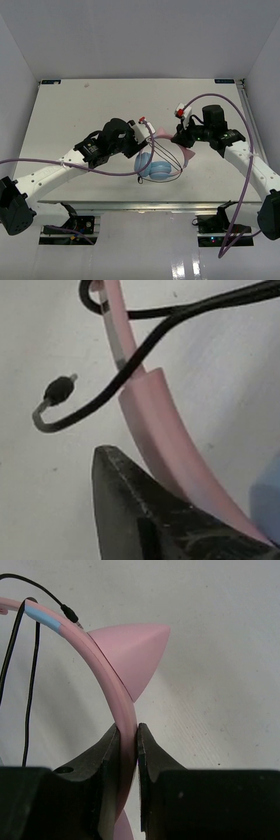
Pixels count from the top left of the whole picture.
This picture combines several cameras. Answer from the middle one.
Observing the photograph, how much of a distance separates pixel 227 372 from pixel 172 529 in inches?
9.17

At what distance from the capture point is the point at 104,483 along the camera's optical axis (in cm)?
13.3

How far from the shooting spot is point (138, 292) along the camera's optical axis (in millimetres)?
321

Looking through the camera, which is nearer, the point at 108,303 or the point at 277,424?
the point at 108,303

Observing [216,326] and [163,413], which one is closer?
[163,413]

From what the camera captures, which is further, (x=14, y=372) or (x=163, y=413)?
(x=14, y=372)

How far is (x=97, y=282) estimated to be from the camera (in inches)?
4.99

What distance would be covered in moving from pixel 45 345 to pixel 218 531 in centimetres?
25.0

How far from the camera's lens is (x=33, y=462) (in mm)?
325

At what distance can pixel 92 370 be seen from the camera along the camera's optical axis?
32.3 cm

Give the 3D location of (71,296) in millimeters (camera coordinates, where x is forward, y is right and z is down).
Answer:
(325, -41, -73)

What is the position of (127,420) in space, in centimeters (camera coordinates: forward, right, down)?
(12.4, -0.3, 0.0)

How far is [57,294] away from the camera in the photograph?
326 mm

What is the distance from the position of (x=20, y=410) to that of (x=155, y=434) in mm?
220

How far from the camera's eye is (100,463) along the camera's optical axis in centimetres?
14.0

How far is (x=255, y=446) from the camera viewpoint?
1.031 ft

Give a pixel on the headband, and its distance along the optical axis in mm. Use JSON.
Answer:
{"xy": [151, 392], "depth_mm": 117}

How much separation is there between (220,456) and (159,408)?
0.664ft
